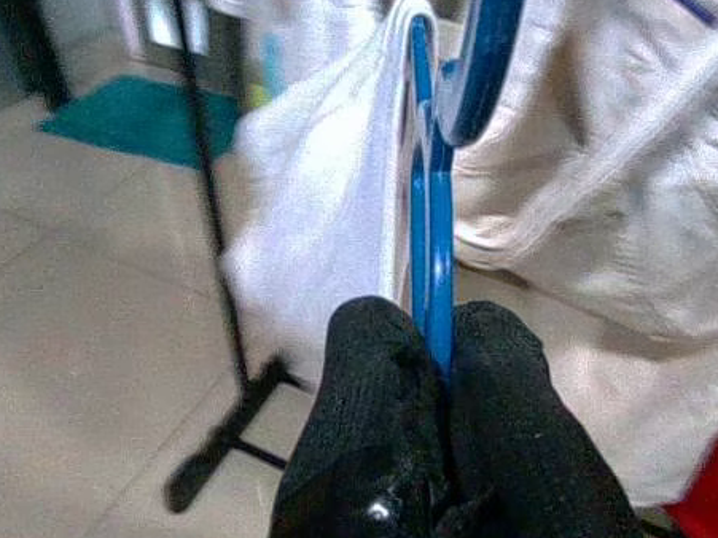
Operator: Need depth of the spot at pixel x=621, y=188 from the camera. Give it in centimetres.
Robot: Estimated at 37.8 cm.
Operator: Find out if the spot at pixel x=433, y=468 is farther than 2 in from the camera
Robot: Yes
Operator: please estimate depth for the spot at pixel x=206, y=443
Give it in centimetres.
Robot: 96.5 cm, roughly.
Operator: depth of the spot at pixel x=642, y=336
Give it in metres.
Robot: That's 0.510 m.
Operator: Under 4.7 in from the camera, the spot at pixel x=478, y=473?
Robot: Yes
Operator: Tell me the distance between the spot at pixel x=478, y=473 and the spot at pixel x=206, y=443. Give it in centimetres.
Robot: It's about 96.3 cm.
